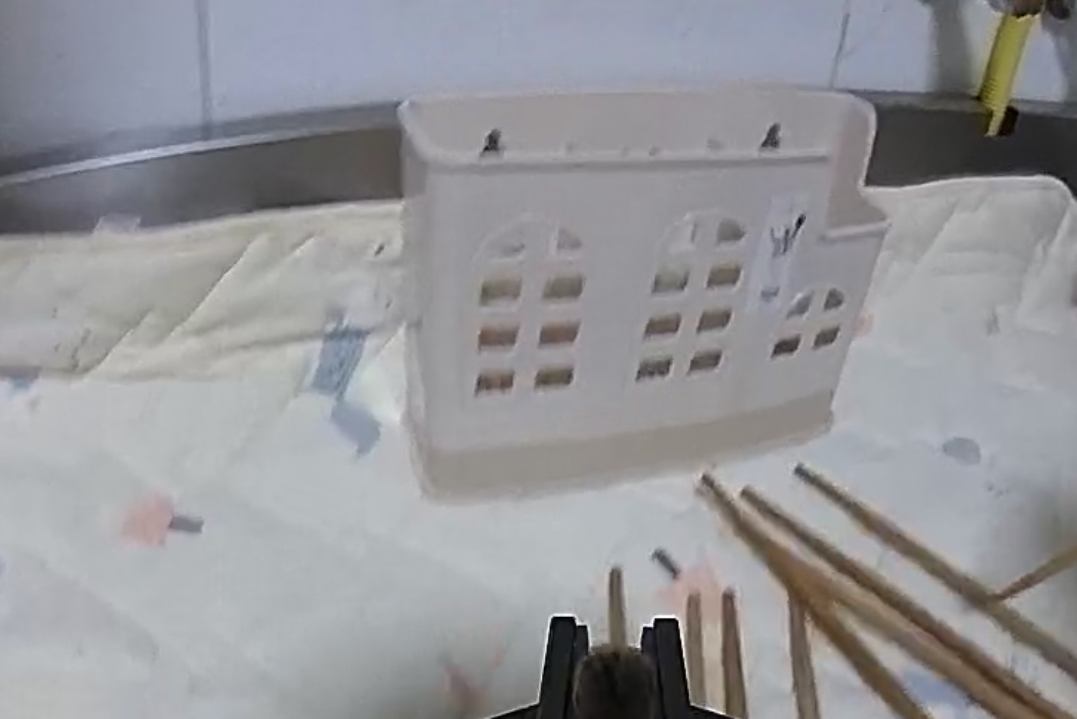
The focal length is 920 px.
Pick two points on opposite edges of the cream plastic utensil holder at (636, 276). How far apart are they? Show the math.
Actual size: about 15.1 cm
Edges: (640, 94), (654, 468)
Apparent size = sqrt((654 - 640)^2 + (468 - 94)^2) = 374 px
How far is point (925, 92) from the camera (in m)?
0.51
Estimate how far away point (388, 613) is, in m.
0.31
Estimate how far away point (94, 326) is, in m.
0.34
